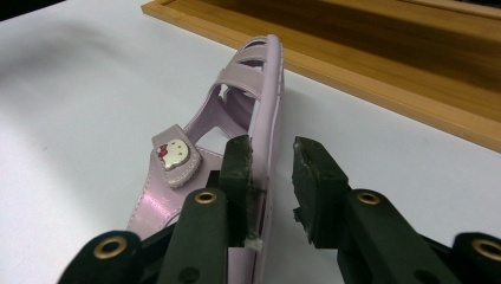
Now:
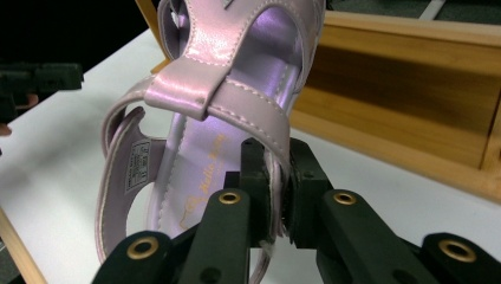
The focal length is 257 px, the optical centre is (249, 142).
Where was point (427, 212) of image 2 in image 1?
[462, 172]
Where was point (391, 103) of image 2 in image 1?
[418, 62]
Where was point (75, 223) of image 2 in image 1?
[13, 144]
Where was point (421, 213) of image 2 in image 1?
[455, 172]
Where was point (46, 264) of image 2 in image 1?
out of view
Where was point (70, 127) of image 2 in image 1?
[31, 46]
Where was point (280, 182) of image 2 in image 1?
moved
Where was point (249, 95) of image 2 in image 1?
moved
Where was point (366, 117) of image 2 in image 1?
[390, 72]
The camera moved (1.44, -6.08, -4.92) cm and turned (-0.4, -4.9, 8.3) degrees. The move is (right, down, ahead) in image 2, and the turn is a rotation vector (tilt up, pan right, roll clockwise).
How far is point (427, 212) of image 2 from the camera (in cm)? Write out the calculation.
Same point in image 1: (462, 172)
Lens distortion: small
With the camera's turn undone = (462, 172) rotated by (0.4, 4.9, -8.3) degrees = (504, 137)
Shift in x = 504 - 427 = 77 px
Pixels from centre = 504 - 249 = 255 px
Depth = (focal length × move right - pixels from centre × move ahead) / shift = (257 × 1.44 - 255 × (-4.92)) / 77 = (370.08 - (-1254.6)) / 77 = 1624.68 / 77 = 21.1 cm
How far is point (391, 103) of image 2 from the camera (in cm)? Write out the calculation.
Same point in image 1: (418, 62)
Lens distortion: small
With the camera's turn undone = (418, 62) rotated by (0.4, 4.9, -8.3) degrees = (437, 28)
Shift in y = 28 - 103 = -75 px
Pixels from centre = 28 - 142 = -114 px
Depth = (focal length × move down - pixels from centre × move ahead) / shift = (257 × (-6.08) - (-114) × (-4.92)) / (-75) = (-1562.56 - 560.88) / (-75) = -2123.44 / (-75) = 28.3 cm
